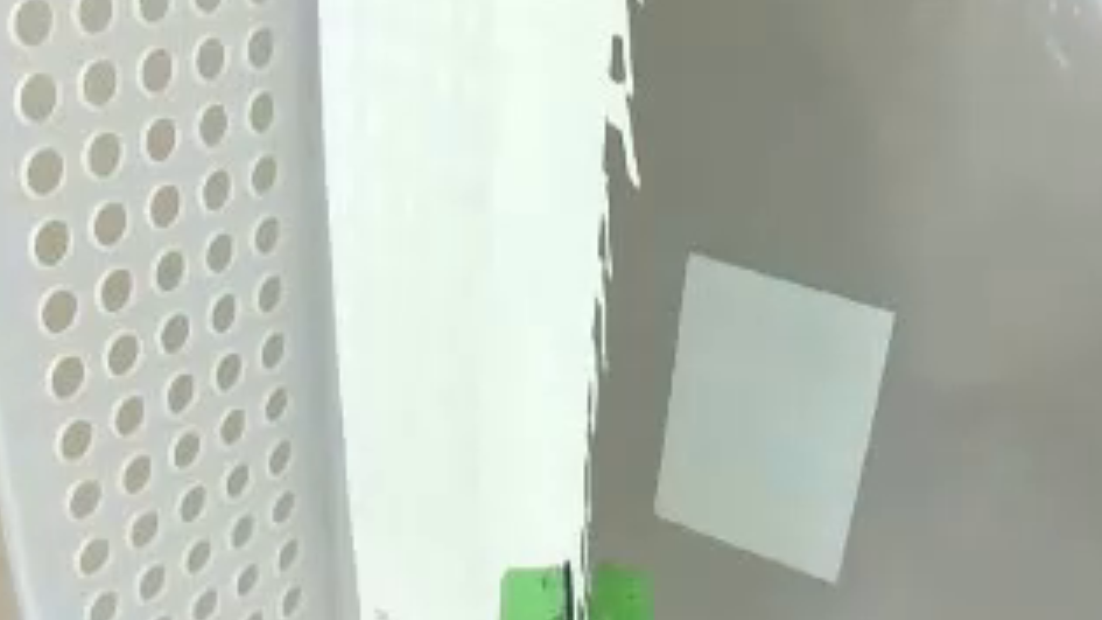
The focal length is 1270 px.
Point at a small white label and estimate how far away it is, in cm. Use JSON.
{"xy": [774, 422], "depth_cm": 20.5}
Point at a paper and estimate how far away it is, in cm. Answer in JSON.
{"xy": [477, 131], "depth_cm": 20.9}
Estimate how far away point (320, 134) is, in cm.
23.9
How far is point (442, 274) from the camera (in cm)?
22.5
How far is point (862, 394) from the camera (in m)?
0.196
